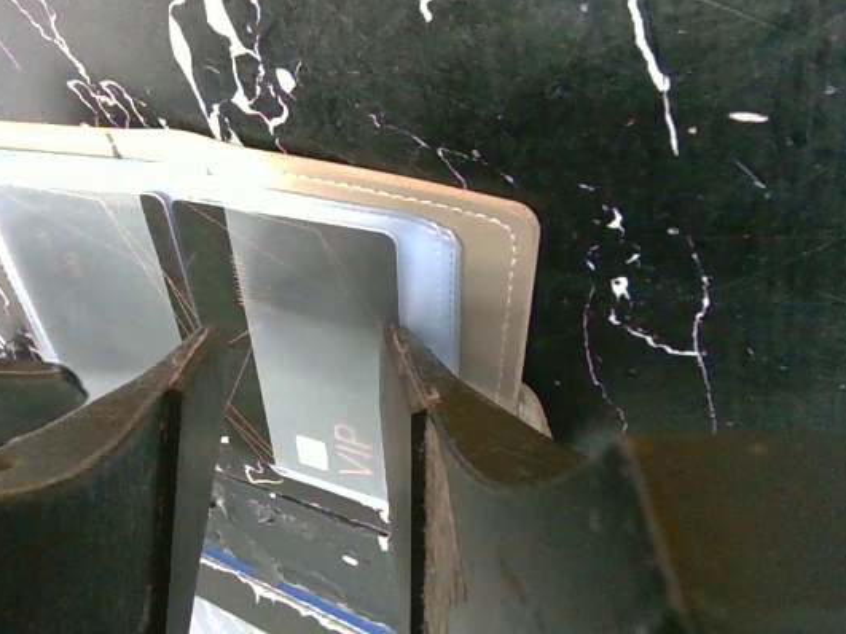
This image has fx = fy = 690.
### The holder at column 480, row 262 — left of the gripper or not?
nope

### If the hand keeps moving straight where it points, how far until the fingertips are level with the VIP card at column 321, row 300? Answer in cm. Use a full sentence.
The axial distance from the jaws to the VIP card at column 321, row 300 is 1.2 centimeters.

